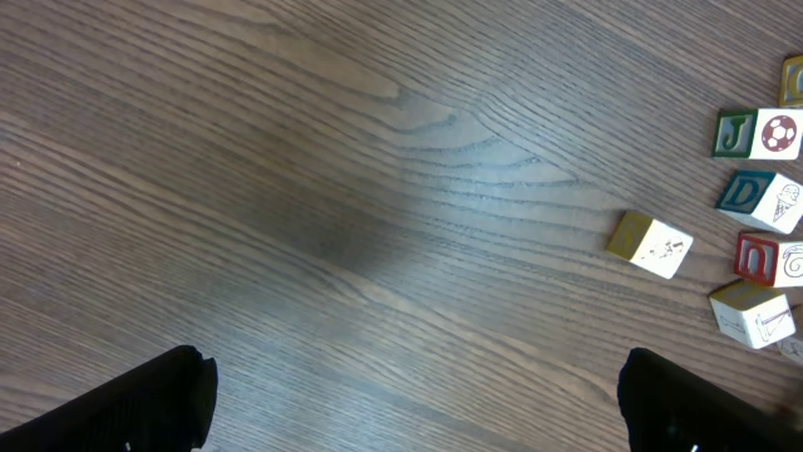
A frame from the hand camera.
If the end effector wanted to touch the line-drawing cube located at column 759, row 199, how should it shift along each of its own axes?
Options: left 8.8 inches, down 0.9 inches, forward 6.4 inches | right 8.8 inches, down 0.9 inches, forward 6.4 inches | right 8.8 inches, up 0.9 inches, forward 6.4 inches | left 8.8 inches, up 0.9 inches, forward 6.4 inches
right 8.8 inches, down 0.9 inches, forward 6.4 inches
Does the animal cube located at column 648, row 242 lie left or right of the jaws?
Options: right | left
right
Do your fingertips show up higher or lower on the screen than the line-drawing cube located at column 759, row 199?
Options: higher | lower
lower
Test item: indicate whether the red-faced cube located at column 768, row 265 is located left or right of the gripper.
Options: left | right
right
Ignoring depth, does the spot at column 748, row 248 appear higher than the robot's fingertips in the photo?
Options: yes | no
yes
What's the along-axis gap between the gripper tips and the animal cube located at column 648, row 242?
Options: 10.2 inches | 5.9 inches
5.9 inches
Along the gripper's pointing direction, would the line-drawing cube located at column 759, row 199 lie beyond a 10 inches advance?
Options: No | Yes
No
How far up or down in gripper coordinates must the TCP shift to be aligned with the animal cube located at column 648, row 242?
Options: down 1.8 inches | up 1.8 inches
down 1.8 inches
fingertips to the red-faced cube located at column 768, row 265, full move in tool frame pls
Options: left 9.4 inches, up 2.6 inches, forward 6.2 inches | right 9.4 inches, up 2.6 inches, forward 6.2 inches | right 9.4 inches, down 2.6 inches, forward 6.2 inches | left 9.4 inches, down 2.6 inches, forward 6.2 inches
right 9.4 inches, down 2.6 inches, forward 6.2 inches
